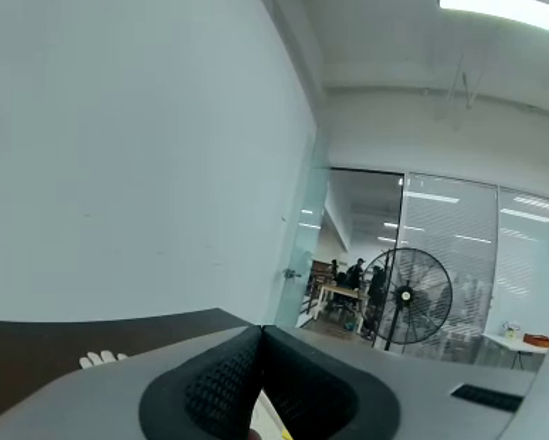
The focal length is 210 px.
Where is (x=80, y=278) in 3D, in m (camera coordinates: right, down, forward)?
(-0.580, 0.175, 0.488)

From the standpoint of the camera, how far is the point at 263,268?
1.618 metres

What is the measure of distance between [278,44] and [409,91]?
7.899 ft

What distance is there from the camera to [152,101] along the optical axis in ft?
2.027

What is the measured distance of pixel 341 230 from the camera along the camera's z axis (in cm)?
340.7

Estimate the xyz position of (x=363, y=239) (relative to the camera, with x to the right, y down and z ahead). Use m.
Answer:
(1.405, 0.295, 3.247)

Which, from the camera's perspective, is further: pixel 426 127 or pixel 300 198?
pixel 426 127

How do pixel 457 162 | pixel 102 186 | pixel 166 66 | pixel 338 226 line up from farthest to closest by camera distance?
pixel 338 226 > pixel 457 162 > pixel 166 66 > pixel 102 186

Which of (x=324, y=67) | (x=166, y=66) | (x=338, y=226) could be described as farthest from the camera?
(x=338, y=226)

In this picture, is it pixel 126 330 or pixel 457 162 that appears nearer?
pixel 126 330

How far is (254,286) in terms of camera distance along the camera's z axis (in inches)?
60.78

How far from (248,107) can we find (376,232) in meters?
2.683

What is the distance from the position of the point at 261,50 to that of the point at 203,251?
1230mm

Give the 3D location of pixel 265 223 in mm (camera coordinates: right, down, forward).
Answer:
(-61, 25, 1532)

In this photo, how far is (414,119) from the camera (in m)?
2.508

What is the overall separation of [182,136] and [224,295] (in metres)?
0.898

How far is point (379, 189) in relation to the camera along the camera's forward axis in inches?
113.20

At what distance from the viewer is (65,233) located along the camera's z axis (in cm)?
44.4

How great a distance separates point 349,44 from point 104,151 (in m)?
2.892

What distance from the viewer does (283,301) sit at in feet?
6.173

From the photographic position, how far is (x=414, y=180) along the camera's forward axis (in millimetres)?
2421

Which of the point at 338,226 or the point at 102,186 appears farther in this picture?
the point at 338,226

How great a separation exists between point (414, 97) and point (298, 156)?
2241 millimetres
